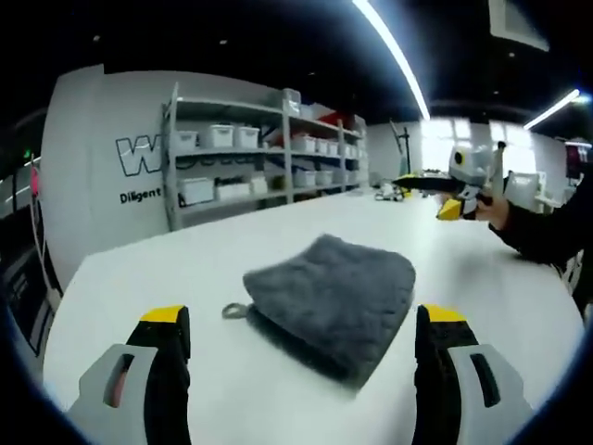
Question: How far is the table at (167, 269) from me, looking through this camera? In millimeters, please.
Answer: 351mm

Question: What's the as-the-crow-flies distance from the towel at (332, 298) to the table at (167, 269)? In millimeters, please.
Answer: 361mm

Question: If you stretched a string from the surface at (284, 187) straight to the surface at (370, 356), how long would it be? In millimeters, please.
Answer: 2847mm

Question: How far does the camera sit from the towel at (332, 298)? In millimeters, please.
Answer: 192mm

